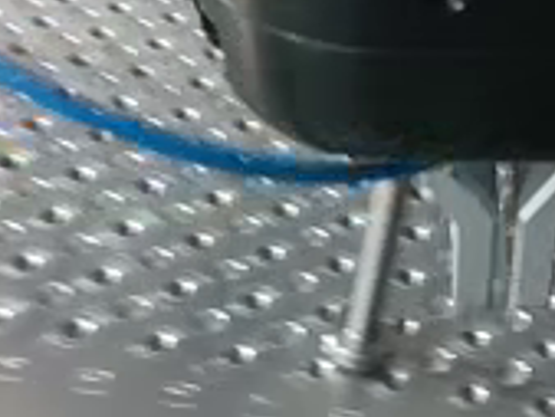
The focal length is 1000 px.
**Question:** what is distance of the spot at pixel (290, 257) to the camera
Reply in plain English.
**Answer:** Measured from the camera, the spot at pixel (290, 257) is 28.4 centimeters away.

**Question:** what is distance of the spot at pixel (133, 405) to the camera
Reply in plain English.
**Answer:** Measured from the camera, the spot at pixel (133, 405) is 23.9 centimeters away.

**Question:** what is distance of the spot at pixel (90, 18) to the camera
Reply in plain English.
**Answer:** Measured from the camera, the spot at pixel (90, 18) is 38.1 centimeters away.

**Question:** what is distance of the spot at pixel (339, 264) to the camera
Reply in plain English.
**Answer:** Measured from the camera, the spot at pixel (339, 264) is 28.6 centimeters away.

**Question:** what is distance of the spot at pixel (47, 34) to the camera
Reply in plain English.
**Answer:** Measured from the camera, the spot at pixel (47, 34) is 36.5 centimeters away.

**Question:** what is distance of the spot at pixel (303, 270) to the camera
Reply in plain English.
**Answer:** Measured from the camera, the spot at pixel (303, 270) is 28.0 centimeters away.

